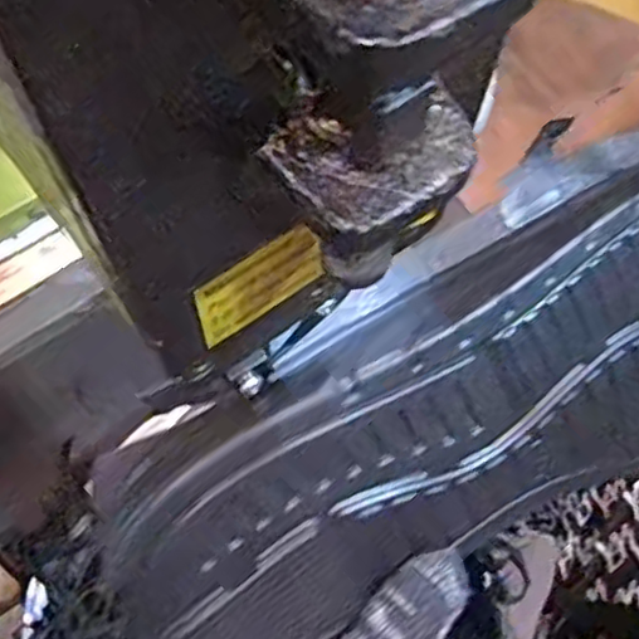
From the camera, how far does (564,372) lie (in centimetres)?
25.5

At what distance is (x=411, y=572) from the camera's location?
24.7cm

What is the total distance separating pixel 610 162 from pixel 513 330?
0.250 feet

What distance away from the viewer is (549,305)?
0.242m

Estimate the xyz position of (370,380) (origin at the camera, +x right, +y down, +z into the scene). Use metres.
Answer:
(0.014, 0.017, 0.217)

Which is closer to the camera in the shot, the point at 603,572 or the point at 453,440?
the point at 453,440

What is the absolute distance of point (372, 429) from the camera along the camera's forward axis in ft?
0.739

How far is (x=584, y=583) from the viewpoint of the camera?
2.006 feet

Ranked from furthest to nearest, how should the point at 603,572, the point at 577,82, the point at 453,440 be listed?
the point at 577,82, the point at 603,572, the point at 453,440

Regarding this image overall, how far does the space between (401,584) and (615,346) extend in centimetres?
10.4

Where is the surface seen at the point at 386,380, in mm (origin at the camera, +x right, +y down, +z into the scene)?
(19, 17, 220)

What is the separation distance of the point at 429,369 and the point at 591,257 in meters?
0.063

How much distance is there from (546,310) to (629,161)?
70 millimetres

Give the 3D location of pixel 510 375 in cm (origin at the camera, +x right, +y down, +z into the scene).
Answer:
(5.9, 1.7, 24.5)

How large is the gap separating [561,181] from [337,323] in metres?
0.089

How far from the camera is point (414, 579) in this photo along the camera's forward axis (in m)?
0.245

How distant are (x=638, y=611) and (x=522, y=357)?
41.6 centimetres

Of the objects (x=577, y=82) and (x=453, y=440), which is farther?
(x=577, y=82)

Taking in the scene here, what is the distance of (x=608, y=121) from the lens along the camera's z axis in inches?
57.51

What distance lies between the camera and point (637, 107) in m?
1.448

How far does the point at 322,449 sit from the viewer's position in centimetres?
22.2

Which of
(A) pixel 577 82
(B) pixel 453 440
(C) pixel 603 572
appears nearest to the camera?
(B) pixel 453 440
